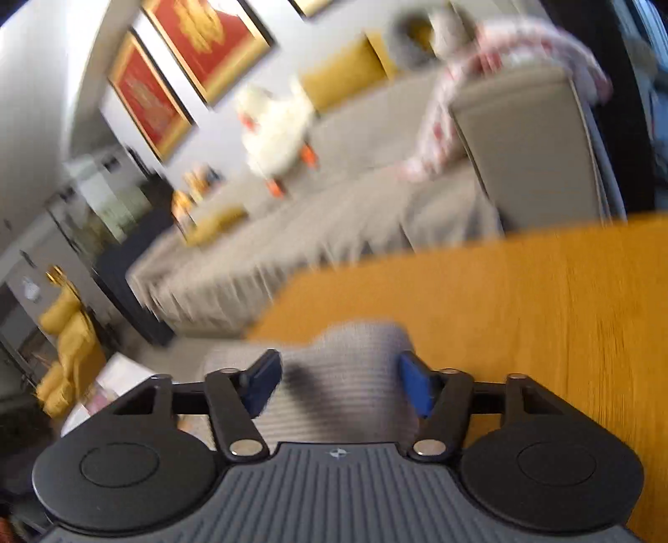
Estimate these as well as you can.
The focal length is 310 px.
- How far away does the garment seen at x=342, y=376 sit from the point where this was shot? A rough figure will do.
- Approximately 12 cm
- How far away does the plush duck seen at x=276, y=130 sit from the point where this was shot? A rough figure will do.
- Approximately 134 cm
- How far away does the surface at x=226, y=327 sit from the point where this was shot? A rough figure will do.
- Approximately 150 cm
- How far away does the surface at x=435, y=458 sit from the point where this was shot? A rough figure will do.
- Approximately 5 cm
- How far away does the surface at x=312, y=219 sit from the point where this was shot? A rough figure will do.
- Approximately 95 cm
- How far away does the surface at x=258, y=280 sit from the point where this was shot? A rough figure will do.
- Approximately 103 cm
